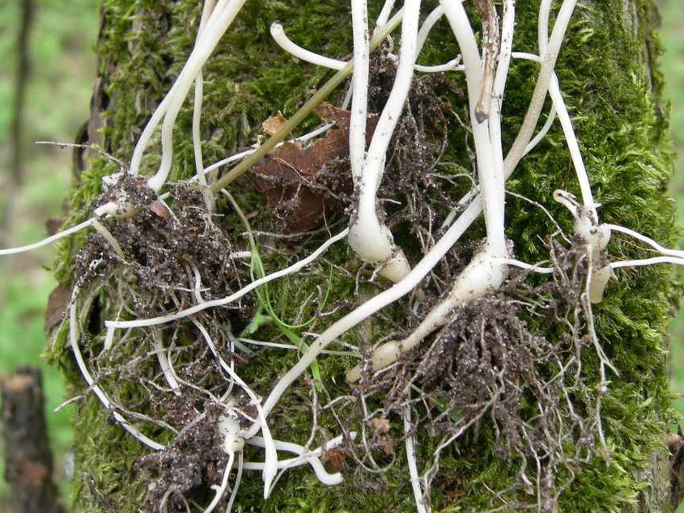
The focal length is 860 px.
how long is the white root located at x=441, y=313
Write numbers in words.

Thirty-seven millimetres.

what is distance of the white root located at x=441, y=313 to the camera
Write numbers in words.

One hundred sixty millimetres.

